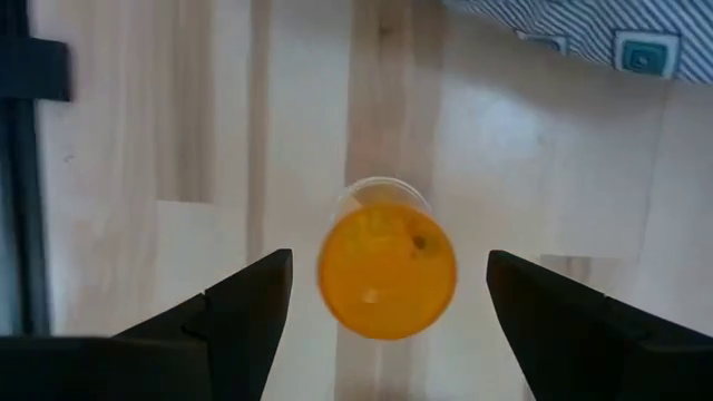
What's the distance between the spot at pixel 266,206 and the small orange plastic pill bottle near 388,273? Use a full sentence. A straight line from the spot at pixel 266,206 to the small orange plastic pill bottle near 388,273 would be 8.8 cm long.
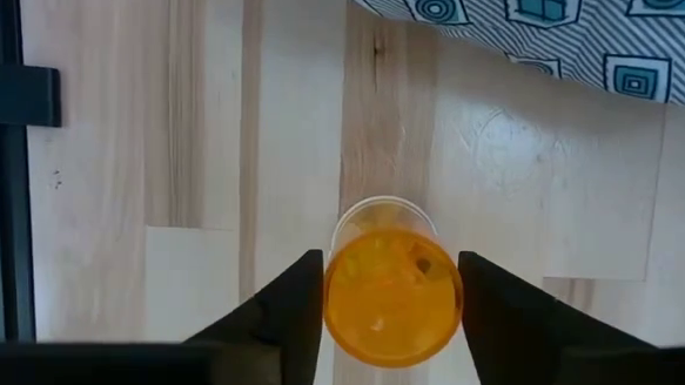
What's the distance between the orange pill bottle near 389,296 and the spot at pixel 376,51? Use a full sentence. A straight line from the orange pill bottle near 389,296 to the spot at pixel 376,51 would be 10.7 cm long.
